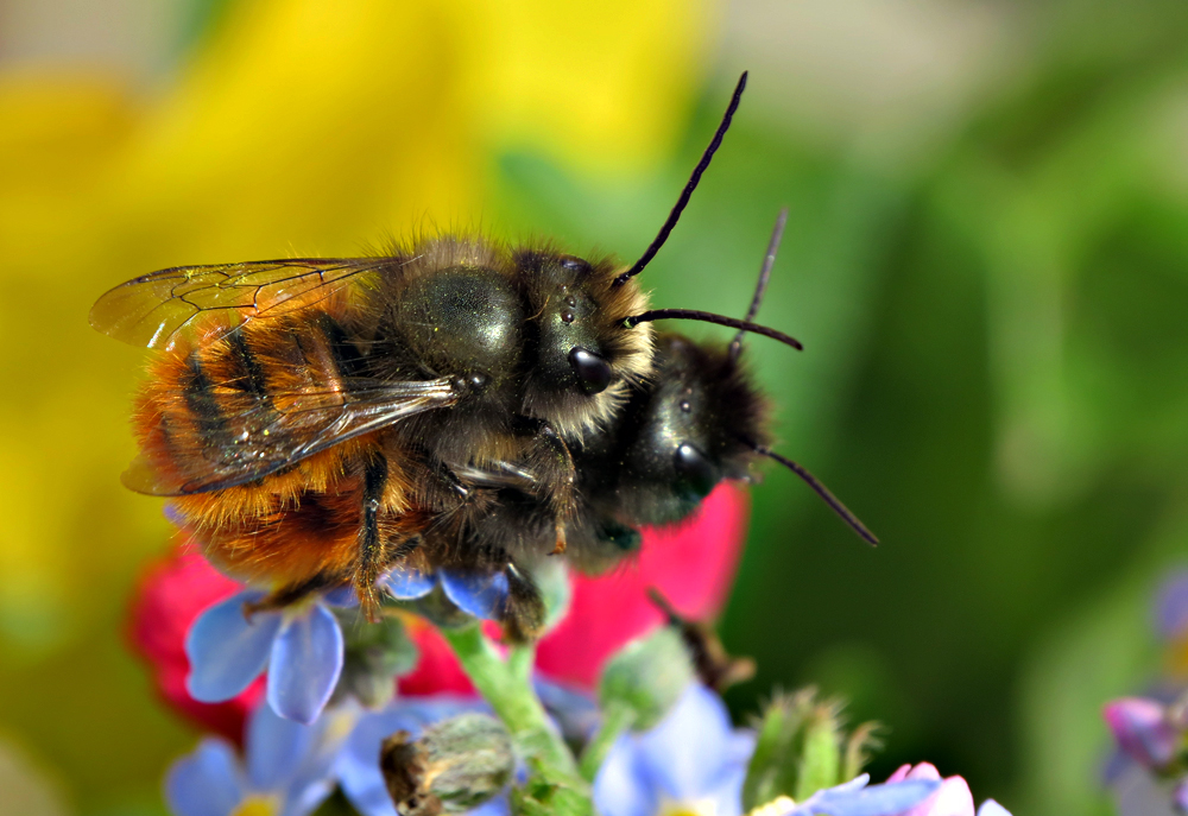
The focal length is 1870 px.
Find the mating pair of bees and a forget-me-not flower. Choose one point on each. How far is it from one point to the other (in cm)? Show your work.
Mating pair of bees: at (435, 412), depth ≈ 3.9 cm
Forget-me-not flower: at (307, 640), depth ≈ 4.0 cm
Difference in the image plane ≈ 0.6 cm
Depth difference = 4.0 - 3.9 = 0.1 cm
Straight-line distance = sqrt(difference in the image plane^2 + depth difference^2) = sqrt(0.6^2 + 0.1^2) = 0.6 cm
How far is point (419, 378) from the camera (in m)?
0.038
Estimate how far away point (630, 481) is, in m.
0.040
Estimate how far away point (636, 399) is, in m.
0.040
